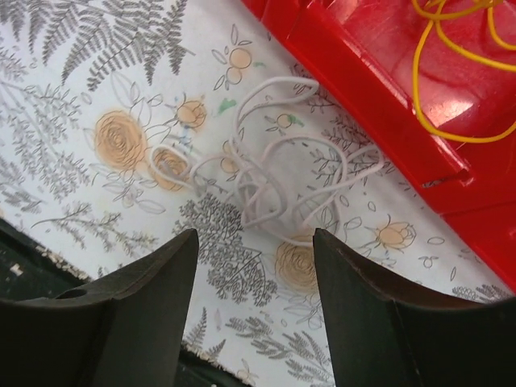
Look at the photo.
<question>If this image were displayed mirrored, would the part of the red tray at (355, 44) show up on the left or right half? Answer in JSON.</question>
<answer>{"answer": "left"}</answer>
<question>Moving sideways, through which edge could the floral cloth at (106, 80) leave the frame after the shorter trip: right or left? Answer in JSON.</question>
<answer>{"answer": "left"}</answer>
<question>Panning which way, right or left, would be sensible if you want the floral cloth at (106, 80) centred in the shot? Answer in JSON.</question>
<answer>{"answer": "left"}</answer>
